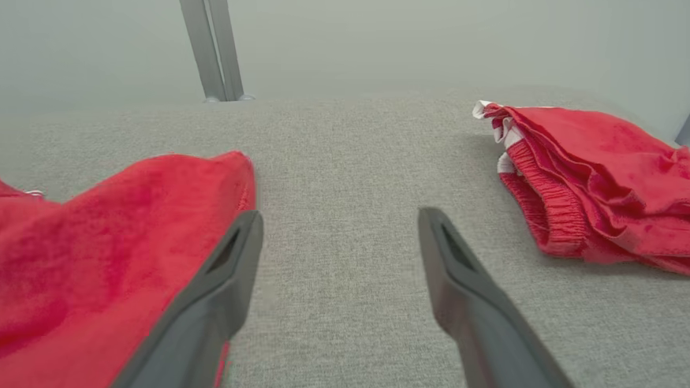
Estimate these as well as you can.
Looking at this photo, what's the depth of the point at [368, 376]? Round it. 20 cm.
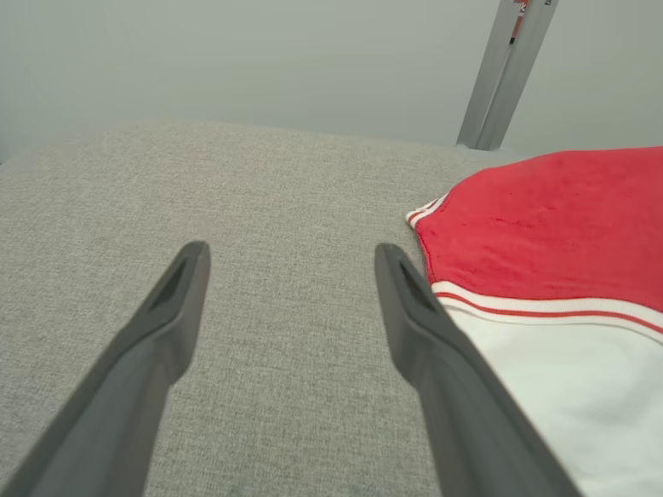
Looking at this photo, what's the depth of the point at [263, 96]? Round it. 70 cm.
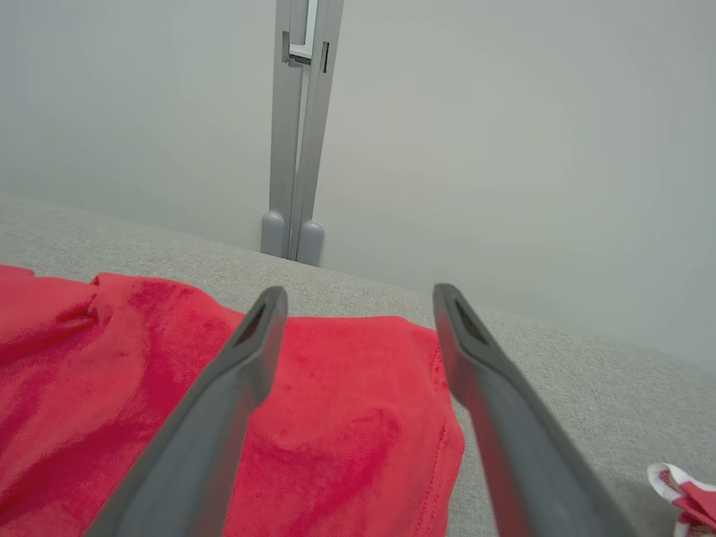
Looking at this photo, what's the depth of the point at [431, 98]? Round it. 48 cm.
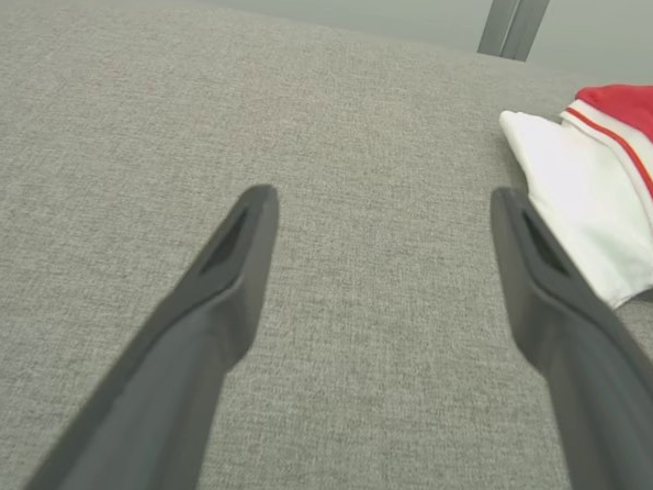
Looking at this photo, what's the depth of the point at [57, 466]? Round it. 6 cm.
